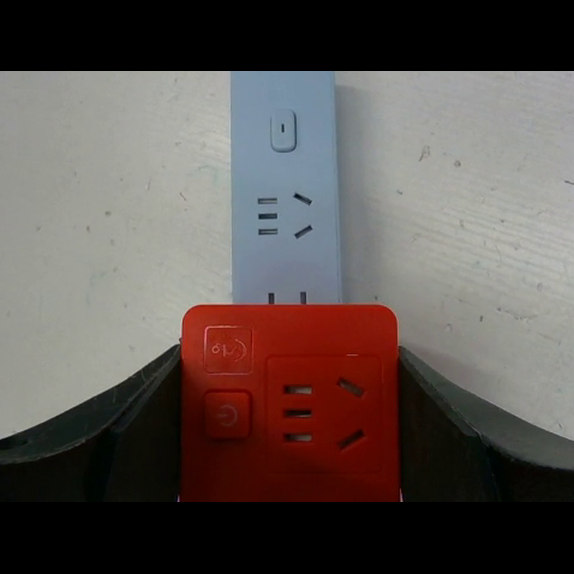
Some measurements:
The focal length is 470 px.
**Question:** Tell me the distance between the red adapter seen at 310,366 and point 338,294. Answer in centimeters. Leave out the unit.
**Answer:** 5.7

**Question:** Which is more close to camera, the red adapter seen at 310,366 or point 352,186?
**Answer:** red adapter seen at 310,366

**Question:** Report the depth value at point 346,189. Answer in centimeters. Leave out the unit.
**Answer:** 22.1

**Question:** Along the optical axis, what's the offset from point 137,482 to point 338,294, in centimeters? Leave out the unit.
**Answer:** 8.4

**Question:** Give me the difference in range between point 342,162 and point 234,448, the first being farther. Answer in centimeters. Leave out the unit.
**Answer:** 9.8

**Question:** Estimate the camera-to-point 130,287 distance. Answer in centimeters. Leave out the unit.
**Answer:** 25.8

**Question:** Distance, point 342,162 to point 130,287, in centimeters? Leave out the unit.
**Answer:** 13.1

